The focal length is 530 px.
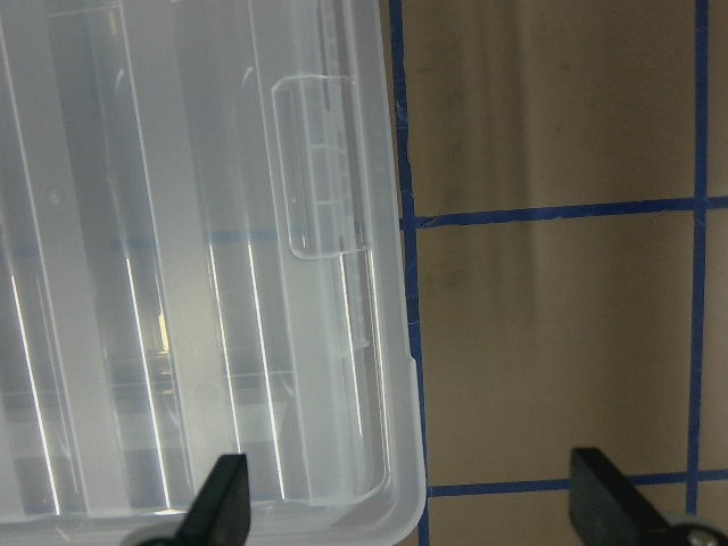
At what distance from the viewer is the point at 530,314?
0.45 metres

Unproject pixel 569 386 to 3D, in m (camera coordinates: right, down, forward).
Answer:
(0.175, 0.098, 0.456)

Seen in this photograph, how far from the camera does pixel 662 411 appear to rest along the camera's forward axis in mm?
457

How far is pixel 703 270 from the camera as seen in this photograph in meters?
0.44

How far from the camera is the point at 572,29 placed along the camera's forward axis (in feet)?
1.35

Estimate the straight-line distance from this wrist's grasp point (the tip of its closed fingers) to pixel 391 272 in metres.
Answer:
0.12

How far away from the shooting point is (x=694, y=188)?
0.43 m

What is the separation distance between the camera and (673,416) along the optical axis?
45.8 cm

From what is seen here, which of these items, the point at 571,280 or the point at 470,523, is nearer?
the point at 571,280

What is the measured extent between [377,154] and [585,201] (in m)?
0.24

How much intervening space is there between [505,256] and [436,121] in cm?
12.5

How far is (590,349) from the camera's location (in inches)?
17.75

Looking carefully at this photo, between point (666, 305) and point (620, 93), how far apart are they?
17.8cm

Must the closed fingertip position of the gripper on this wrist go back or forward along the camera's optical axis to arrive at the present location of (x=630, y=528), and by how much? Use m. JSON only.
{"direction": "back", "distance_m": 0.049}

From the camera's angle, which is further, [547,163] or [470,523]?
[470,523]

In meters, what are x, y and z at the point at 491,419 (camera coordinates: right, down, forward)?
(0.110, 0.128, 0.462)

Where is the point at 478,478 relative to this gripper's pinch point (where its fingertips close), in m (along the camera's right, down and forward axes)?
(0.088, 0.125, 0.311)

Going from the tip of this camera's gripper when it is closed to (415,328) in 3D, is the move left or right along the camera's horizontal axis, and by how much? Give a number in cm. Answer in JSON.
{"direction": "right", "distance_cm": 3.0}

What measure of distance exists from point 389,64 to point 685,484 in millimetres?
443

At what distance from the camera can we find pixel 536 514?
1.558 feet

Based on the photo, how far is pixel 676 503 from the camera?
1.539ft

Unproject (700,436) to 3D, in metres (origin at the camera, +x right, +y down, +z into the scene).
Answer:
(0.291, 0.143, 0.460)

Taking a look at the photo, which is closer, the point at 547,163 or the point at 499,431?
the point at 547,163

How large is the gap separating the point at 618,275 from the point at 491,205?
12.2cm

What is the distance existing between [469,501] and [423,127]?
1.077 ft
